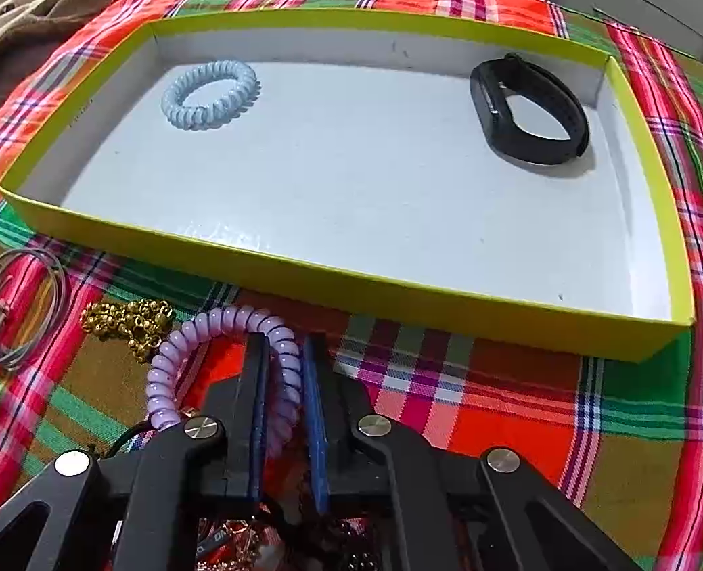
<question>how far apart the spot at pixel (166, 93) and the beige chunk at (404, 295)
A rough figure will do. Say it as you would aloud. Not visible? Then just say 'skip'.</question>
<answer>skip</answer>
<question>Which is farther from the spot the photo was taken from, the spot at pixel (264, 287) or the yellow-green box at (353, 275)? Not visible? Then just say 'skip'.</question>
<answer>The spot at pixel (264, 287)</answer>
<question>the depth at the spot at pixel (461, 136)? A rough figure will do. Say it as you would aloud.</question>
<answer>Seven inches</answer>
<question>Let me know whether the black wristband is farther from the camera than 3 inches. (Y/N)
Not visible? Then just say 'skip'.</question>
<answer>Y</answer>
